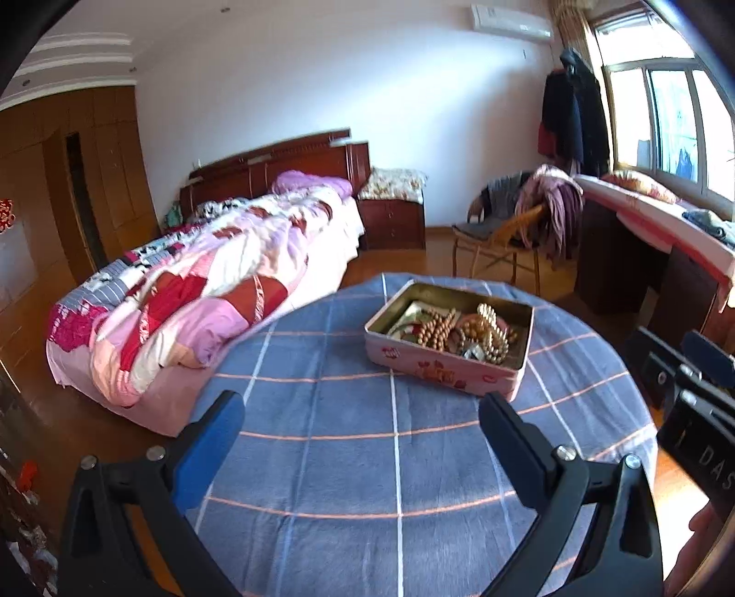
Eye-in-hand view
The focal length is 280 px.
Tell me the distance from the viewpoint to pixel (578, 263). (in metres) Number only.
1.34
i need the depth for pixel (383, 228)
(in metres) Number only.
2.17
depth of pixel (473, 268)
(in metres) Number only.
1.23
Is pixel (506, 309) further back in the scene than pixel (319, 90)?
no
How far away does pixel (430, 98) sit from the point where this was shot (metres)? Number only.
1.81
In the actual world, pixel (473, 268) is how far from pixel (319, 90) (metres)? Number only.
2.07
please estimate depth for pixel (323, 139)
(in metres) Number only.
2.06
